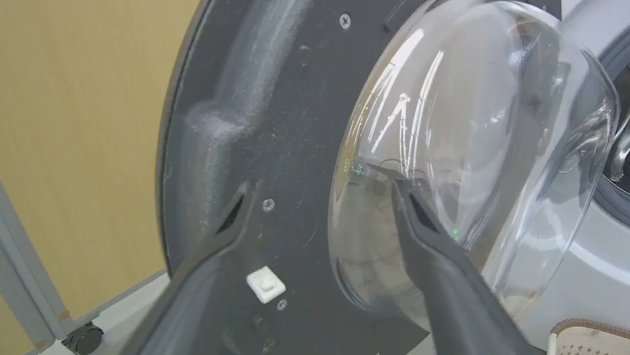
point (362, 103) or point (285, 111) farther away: point (362, 103)
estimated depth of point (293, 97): 6.7 inches
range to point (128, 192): 27.1 inches
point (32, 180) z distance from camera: 21.8 inches
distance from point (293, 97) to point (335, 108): 1.2 inches
